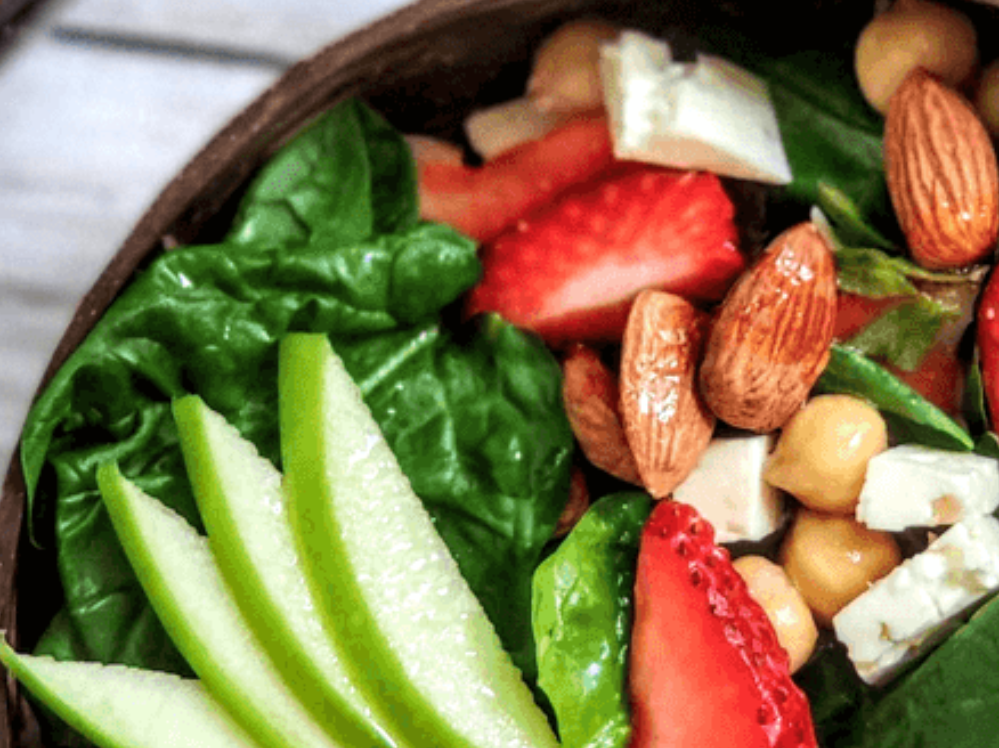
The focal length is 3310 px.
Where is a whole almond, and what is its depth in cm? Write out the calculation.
Location: (772, 334)
Edges: (733, 427), (817, 229)
Size in pixels = sqrt((817 - 733)**2 + (427 - 229)**2) = 215 px
Actual size ~ 2.1 cm
Depth = focal length * actual size / size in pixels = 3310 * 2.1 / 215 = 32.3 cm
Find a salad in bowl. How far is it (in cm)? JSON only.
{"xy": [740, 689], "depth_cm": 30.7}
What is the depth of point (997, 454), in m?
0.320
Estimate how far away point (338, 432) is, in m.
0.314
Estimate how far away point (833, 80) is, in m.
0.332
